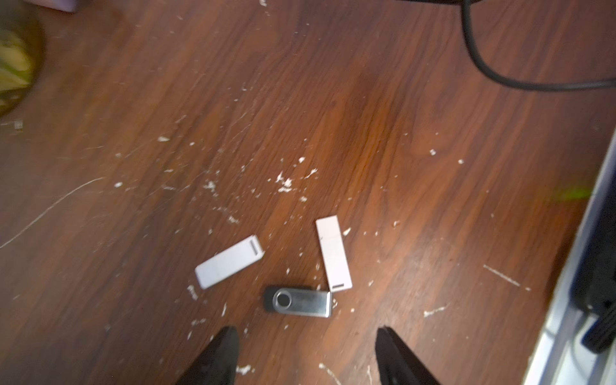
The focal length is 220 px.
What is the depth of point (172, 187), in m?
0.203
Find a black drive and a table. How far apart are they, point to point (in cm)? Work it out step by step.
Black drive: pixel (300, 302), depth ≈ 17.2 cm
Table: pixel (399, 99), depth ≈ 20.5 cm
Difference across the image ≈ 19.0 cm
Depth difference = 20.5 - 17.2 = 3.3 cm
Straight-line distance = √(difference across the image² + depth difference²) = √(19.0² + 3.3²) = 19.3 cm
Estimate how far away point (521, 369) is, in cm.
16.5
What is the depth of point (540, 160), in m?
0.189
